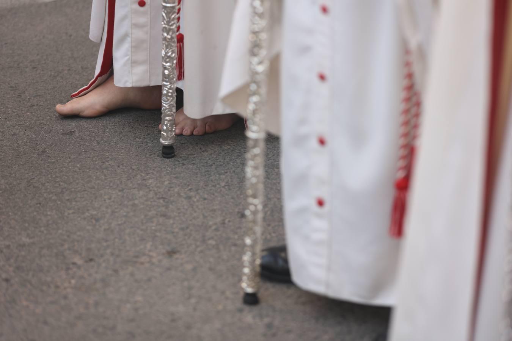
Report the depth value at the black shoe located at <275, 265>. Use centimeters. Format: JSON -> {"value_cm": 188}
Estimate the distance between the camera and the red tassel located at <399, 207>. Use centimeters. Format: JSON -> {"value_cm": 157}
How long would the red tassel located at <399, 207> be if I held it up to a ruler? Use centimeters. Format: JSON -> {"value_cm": 10}
